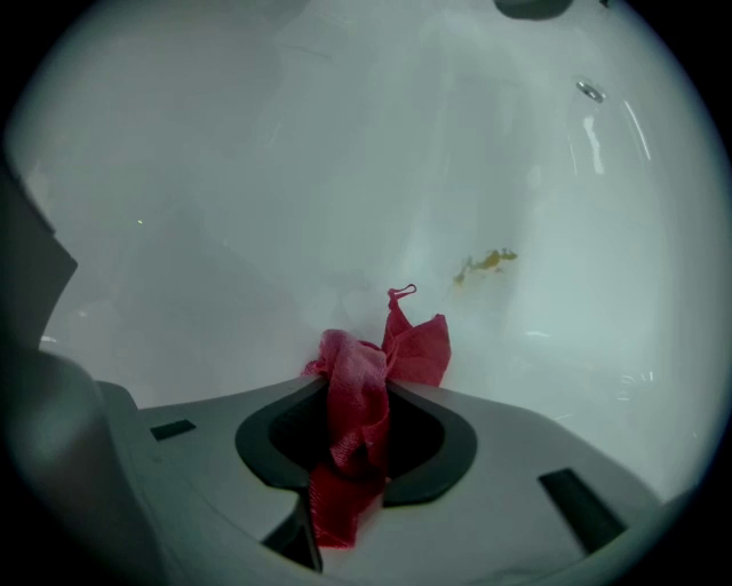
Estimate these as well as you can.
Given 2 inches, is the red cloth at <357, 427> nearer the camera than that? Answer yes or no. no
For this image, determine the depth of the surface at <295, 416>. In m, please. roughly 0.063 meters
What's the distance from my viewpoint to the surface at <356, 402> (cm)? roughly 8.1 centimeters
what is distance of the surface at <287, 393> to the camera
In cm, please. roughly 6.8 centimeters
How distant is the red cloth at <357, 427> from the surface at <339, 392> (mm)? roughly 22 millimeters
